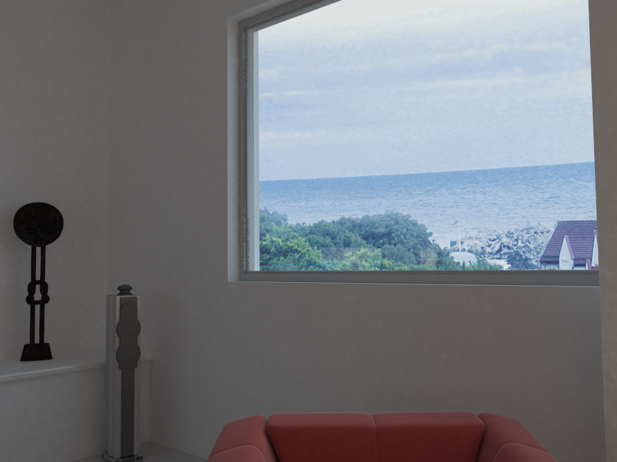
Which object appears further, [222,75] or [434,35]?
[222,75]

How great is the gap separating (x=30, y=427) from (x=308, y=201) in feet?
7.57

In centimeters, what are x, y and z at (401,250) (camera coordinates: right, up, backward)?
(51, -10, -335)

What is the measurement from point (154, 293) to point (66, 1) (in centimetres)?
245

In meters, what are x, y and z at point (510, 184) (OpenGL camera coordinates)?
(0.98, 0.23, -2.96)

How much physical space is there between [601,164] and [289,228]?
6.59ft

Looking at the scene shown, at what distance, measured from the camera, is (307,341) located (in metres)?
3.61

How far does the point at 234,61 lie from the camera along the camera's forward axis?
4.23m

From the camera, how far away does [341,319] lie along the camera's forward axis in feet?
11.3

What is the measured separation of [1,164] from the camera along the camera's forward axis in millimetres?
4505

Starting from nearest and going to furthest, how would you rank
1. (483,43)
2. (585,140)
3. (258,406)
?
(585,140)
(483,43)
(258,406)

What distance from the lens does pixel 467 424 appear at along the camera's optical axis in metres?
2.19

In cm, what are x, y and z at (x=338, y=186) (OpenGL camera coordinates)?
(18, 27, -366)

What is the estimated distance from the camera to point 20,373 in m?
3.91

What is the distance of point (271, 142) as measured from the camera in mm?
4053

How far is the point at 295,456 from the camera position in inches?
84.1

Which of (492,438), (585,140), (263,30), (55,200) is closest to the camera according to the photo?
(492,438)

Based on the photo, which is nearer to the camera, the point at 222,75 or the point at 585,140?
the point at 585,140

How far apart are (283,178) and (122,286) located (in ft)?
4.42

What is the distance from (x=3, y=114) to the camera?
4530 mm

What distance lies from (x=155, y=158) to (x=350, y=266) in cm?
195

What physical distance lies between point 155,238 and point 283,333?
4.83 ft

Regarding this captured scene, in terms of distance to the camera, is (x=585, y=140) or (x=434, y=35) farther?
(x=434, y=35)
